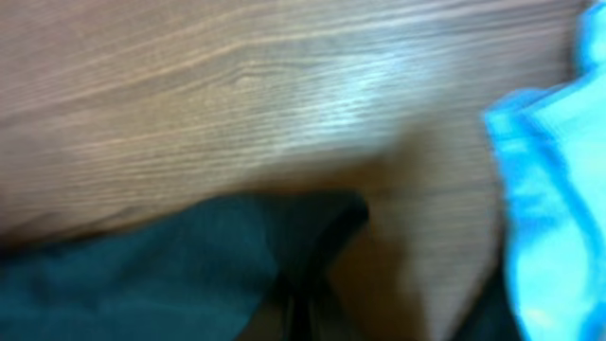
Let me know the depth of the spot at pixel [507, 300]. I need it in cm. It's about 17.0 centimeters away.
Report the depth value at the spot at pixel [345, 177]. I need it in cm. About 19.8 centimeters from the camera.
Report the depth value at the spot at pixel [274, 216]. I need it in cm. The camera is 21.2 centimeters from the spot at pixel [274, 216].
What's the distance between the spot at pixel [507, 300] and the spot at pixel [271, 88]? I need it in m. Roughly 0.188 meters.
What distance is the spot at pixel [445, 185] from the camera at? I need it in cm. That's 18.1 centimeters.
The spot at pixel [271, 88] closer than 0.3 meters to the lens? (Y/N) Y
